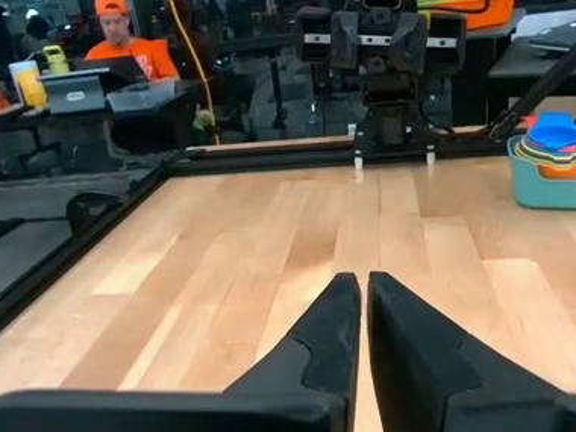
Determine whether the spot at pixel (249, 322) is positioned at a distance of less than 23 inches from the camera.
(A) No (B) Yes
B
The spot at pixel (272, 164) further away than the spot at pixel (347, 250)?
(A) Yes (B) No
A
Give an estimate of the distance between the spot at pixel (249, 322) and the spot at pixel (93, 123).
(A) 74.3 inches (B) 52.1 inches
A
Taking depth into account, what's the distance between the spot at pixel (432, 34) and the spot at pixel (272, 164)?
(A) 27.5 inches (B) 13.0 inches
B
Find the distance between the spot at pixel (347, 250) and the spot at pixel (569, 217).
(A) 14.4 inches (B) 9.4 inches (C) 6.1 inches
B
